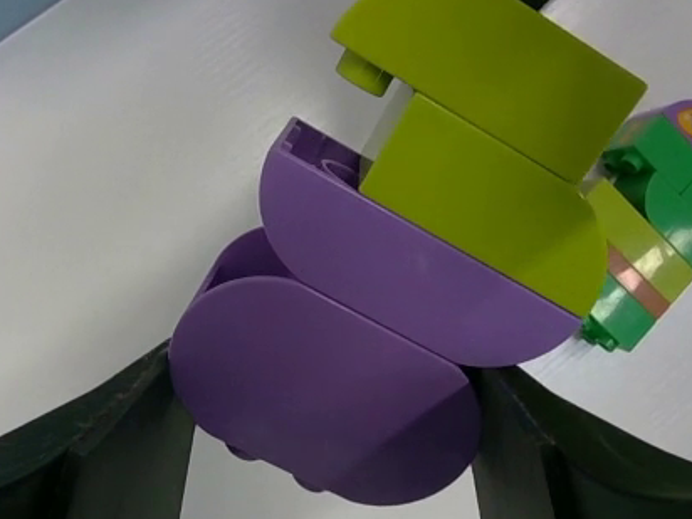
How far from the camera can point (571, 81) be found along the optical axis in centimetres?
10.2

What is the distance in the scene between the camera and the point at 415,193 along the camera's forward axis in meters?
0.108

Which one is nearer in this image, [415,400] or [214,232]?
[415,400]

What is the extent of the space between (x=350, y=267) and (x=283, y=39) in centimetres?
20.7

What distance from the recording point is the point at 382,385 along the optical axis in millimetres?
122

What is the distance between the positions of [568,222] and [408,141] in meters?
0.030

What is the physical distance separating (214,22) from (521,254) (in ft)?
0.734

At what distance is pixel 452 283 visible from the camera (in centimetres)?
11.4

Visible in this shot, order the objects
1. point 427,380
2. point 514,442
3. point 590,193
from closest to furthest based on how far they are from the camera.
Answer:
point 514,442, point 427,380, point 590,193

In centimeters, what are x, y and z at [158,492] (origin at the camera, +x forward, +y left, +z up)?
(11.7, 3.3, -4.2)

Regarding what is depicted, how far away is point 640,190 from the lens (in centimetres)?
28.9

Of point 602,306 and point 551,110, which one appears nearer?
point 551,110

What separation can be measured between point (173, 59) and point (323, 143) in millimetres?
190

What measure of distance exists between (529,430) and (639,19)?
0.285 metres

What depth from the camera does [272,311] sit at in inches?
4.60

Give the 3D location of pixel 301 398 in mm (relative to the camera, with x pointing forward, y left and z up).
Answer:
(124, 8, -26)

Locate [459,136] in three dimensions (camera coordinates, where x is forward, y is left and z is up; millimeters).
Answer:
(104, -18, 19)

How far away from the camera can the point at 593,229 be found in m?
0.109

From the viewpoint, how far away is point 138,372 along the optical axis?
12.3cm

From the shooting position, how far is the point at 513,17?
9.9cm

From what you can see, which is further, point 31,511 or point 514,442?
point 514,442

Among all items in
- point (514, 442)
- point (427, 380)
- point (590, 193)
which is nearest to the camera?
point (514, 442)
